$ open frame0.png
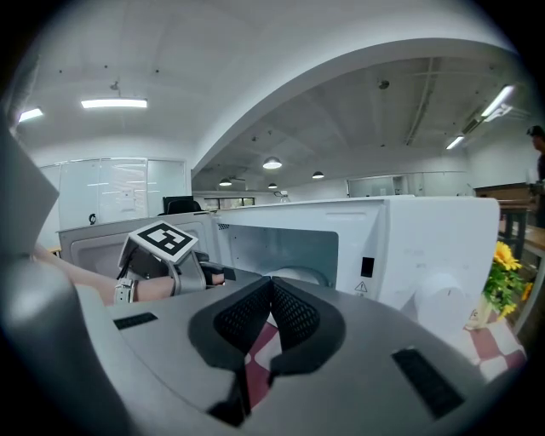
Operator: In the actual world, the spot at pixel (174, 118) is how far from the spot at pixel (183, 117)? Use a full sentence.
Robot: A string stretched from the spot at pixel (174, 118) to the spot at pixel (183, 117) would measure 21 cm.
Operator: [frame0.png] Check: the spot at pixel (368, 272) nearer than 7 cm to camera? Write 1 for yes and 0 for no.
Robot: 0
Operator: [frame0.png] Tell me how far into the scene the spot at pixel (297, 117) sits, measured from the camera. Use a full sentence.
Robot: Seen from the camera, the spot at pixel (297, 117) lies at a depth of 246 cm.
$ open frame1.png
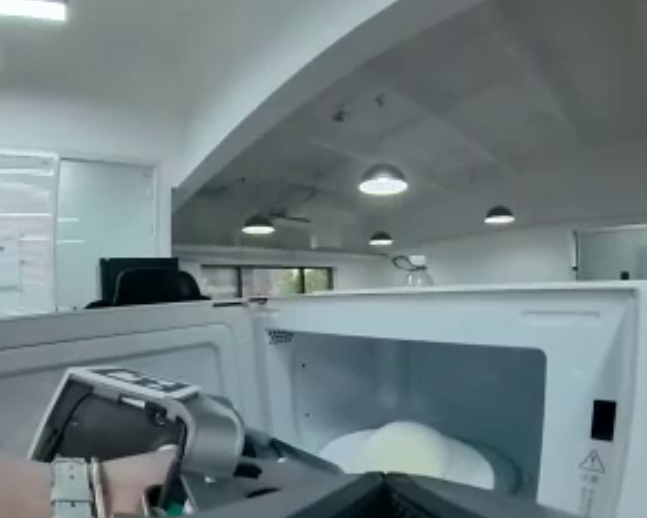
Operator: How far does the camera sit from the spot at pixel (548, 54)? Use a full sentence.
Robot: The camera sees the spot at pixel (548, 54) at a depth of 234 cm.
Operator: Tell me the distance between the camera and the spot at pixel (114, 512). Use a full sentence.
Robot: The distance between the lens and the spot at pixel (114, 512) is 11 cm.
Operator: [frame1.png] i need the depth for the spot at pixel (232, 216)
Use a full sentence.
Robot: The estimated depth of the spot at pixel (232, 216) from the camera is 516 cm.
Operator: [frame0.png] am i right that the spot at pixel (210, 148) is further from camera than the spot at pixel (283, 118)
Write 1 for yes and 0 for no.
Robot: 0
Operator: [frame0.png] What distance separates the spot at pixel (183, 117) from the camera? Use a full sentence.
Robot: The distance between the camera and the spot at pixel (183, 117) comes out to 203 cm.
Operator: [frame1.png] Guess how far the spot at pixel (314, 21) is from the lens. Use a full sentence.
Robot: The spot at pixel (314, 21) sits 160 cm from the camera.
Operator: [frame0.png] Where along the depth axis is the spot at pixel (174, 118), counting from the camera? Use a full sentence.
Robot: The spot at pixel (174, 118) sits 199 cm from the camera.
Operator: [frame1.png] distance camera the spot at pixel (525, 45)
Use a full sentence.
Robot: The distance from the camera to the spot at pixel (525, 45) is 233 cm.
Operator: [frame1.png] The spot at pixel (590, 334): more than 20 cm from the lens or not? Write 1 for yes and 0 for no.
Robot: 0
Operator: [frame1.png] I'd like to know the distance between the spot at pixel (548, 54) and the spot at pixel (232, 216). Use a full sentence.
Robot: The estimated distance from the spot at pixel (232, 216) to the spot at pixel (548, 54) is 442 cm.
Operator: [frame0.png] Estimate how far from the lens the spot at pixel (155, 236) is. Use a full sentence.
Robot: The z-distance from the camera to the spot at pixel (155, 236) is 12 cm.
